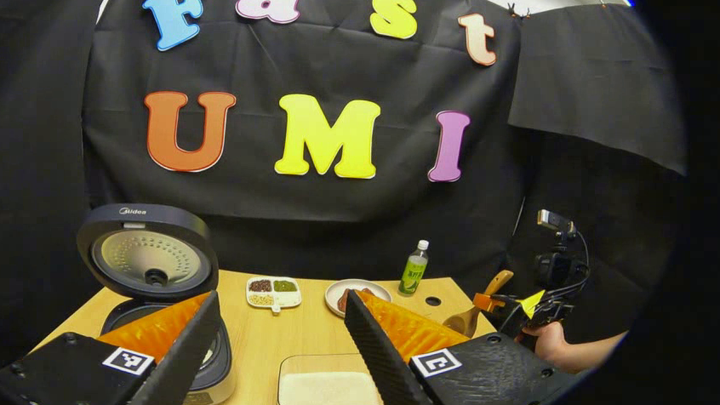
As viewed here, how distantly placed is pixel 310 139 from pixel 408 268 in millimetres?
537

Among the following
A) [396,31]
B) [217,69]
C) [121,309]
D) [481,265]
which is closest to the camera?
[121,309]

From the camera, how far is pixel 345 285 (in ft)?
2.54

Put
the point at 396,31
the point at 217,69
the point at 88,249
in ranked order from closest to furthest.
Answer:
the point at 88,249, the point at 217,69, the point at 396,31

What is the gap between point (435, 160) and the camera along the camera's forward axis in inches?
36.08

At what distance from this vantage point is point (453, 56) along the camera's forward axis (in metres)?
0.83

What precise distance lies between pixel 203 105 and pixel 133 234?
612 mm

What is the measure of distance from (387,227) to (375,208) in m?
0.10

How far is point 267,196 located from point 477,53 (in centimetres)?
100.7

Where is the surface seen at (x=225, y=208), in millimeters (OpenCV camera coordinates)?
(-420, 29, 779)

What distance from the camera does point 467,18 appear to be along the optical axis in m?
0.80

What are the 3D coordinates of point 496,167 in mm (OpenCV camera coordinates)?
(535, -135, 946)

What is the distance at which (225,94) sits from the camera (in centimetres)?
70.3

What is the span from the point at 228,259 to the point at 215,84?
2.166ft

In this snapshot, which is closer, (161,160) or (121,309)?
(121,309)

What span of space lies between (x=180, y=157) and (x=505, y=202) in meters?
1.19

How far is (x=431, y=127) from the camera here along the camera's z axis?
35.06 inches

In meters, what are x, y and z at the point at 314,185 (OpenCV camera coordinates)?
(-0.145, -0.063, 0.860)

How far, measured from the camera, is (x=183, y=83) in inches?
25.45

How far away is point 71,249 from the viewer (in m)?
0.50

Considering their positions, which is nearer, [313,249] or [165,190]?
[165,190]

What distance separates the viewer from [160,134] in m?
0.66

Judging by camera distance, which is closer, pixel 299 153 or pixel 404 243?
pixel 299 153
